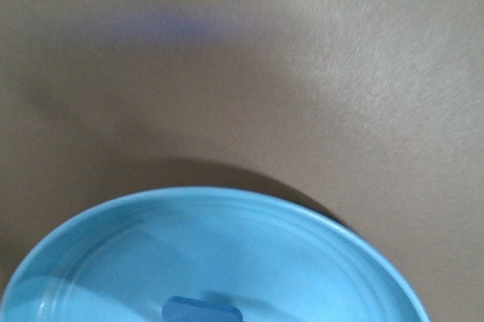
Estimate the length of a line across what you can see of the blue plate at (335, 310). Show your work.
Physical size ~ 16.5 cm
Edges: (10, 283), (427, 316)
Apparent size = sqrt((427 - 10)**2 + (316 - 283)**2) = 418 px
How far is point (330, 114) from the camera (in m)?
0.15
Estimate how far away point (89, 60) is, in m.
0.15
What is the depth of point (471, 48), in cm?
13.6
